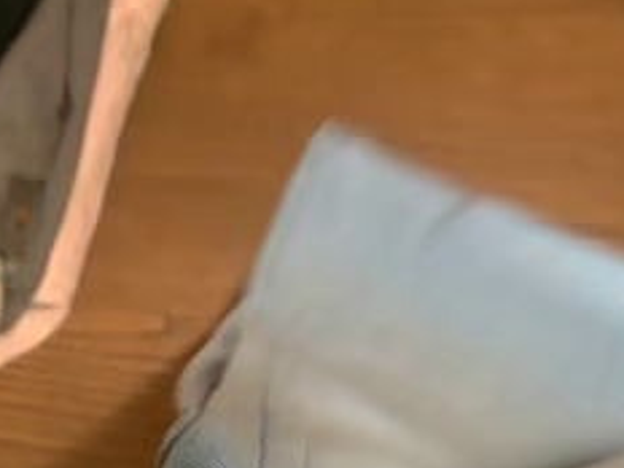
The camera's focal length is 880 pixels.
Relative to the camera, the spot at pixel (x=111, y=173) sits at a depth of 525 mm.
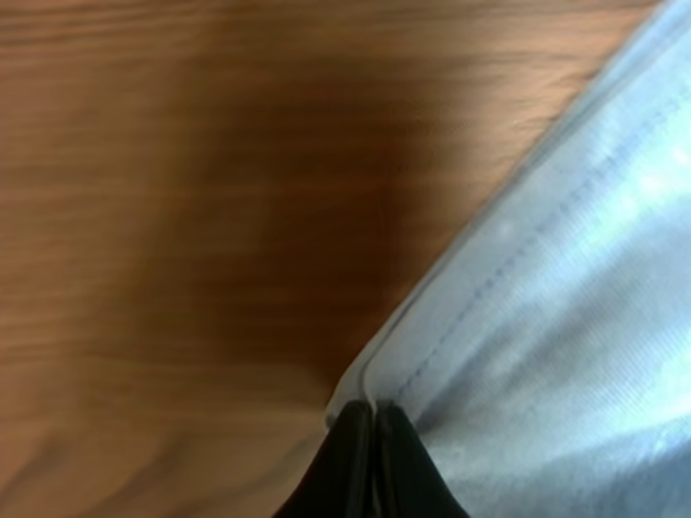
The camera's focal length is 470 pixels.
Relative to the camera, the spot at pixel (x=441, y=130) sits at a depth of 85 mm.
